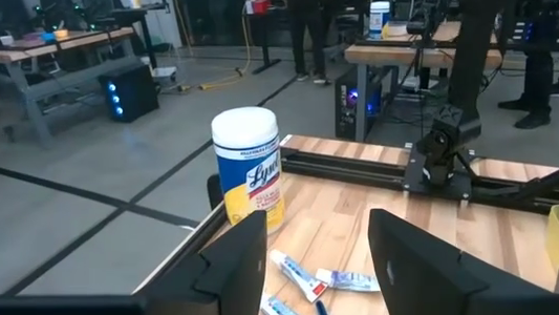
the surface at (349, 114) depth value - 8.7 ft
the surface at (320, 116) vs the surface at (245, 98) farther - the surface at (245, 98)
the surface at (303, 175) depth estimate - 2.6 ft
